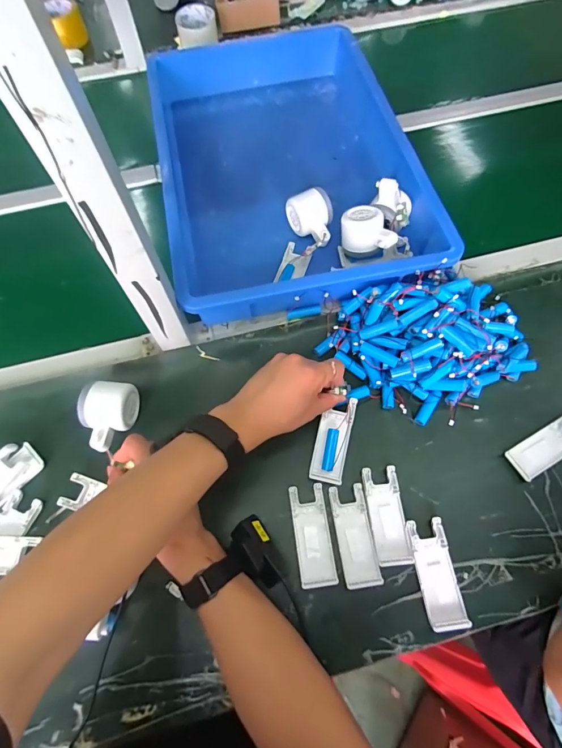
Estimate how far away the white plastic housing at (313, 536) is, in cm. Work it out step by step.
Edge pixels: (313, 484), (329, 586)
Real size ≈ 11.5 cm
Apparent size = √((329 − 313)² + (586 − 484)²) = 103 px
Focal length ≈ 390 px
Depth = focal length × real size ÷ apparent size = 390 × 11.5 ÷ 103 = 43.5 cm
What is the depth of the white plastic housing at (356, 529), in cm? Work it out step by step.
Edge pixels: (335, 486), (359, 589)
Real size ≈ 11.6 cm
Apparent size = √((359 − 335)² + (589 − 486)²) = 106 px
Depth = focal length × real size ÷ apparent size = 390 × 11.6 ÷ 106 = 42.7 cm
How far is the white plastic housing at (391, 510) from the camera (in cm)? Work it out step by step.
Edge pixels: (369, 468), (389, 567)
Real size ≈ 11.3 cm
Apparent size = √((389 − 369)² + (567 − 468)²) = 101 px
Depth = focal length × real size ÷ apparent size = 390 × 11.3 ÷ 101 = 43.6 cm
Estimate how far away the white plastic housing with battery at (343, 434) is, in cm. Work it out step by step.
Edge pixels: (351, 398), (334, 485)
Real size ≈ 10.8 cm
Apparent size = √((351 − 334)² + (485 − 398)²) = 89 px
Depth = focal length × real size ÷ apparent size = 390 × 10.8 ÷ 89 = 47.3 cm
